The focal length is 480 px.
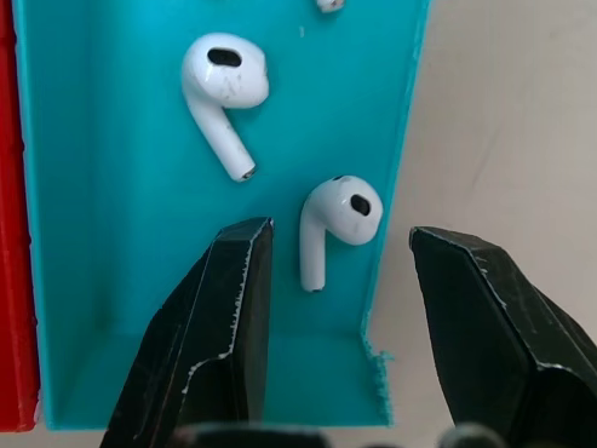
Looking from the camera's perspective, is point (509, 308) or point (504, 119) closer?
point (509, 308)

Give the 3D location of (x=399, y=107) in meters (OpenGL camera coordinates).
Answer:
(0.023, 0.027, -0.110)

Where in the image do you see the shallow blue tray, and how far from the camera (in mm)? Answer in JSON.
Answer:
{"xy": [113, 283], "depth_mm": 117}

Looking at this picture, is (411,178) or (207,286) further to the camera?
(411,178)

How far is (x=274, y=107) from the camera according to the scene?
0.107 meters

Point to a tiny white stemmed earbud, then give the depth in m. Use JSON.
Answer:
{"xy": [339, 224], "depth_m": 0.107}

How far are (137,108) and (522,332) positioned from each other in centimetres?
8.7

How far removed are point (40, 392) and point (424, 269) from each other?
85mm

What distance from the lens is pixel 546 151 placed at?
0.119 metres

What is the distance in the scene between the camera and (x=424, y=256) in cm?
10.6

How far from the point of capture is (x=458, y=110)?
0.111 metres

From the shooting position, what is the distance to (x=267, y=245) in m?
0.100

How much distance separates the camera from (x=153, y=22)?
0.327 feet

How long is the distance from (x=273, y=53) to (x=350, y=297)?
6.2cm

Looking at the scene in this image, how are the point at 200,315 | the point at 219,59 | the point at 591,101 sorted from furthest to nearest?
the point at 591,101 > the point at 219,59 > the point at 200,315

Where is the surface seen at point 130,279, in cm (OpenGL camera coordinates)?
(-4.1, -1.3, -11.7)

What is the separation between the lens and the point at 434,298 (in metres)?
0.099

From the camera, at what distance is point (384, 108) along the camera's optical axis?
11.1 centimetres
